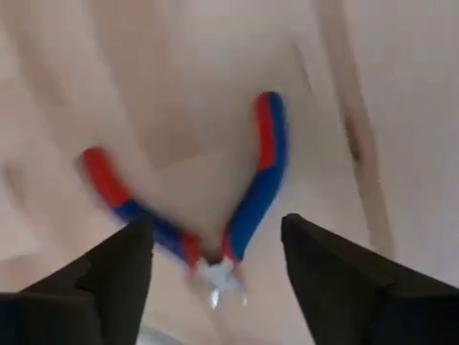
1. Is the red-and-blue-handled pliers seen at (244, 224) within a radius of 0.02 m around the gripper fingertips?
no
